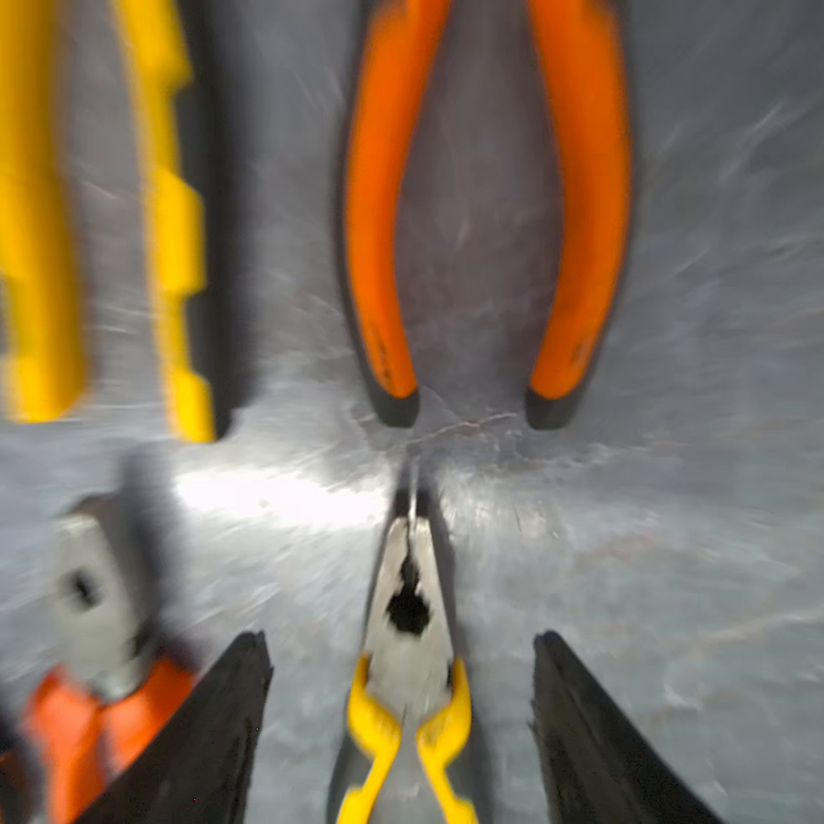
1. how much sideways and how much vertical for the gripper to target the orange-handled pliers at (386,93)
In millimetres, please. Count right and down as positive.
-2, -97
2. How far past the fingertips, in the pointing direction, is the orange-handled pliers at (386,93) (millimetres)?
32
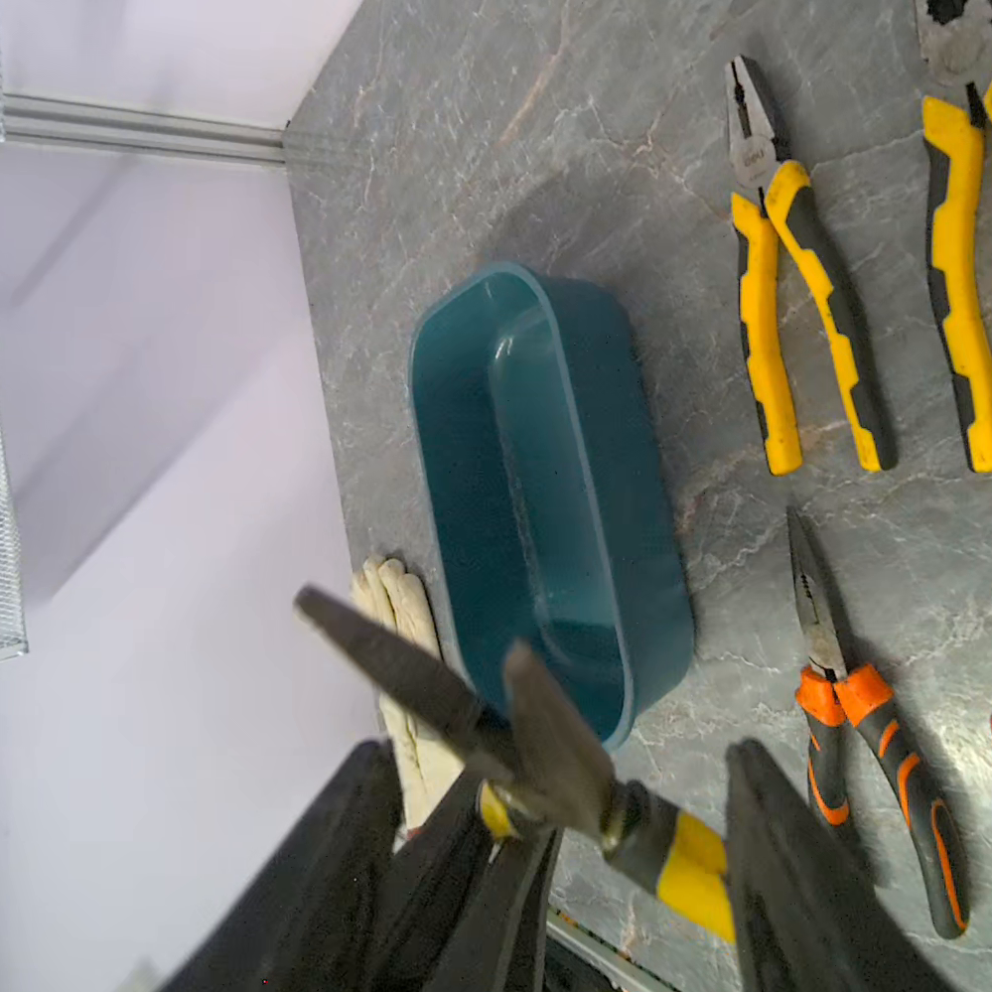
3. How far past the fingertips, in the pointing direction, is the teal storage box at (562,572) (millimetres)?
283
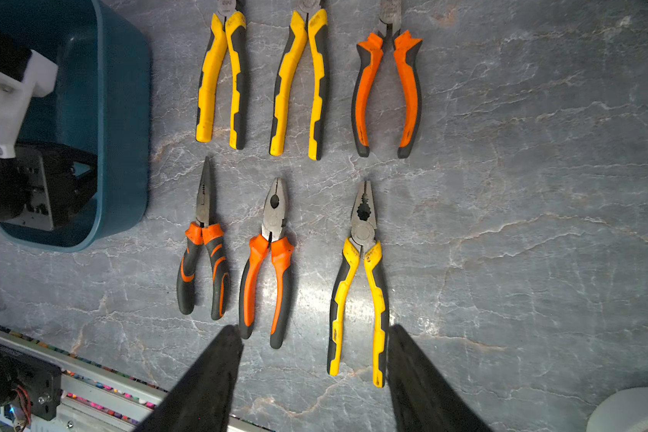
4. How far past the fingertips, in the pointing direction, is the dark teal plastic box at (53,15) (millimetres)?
272
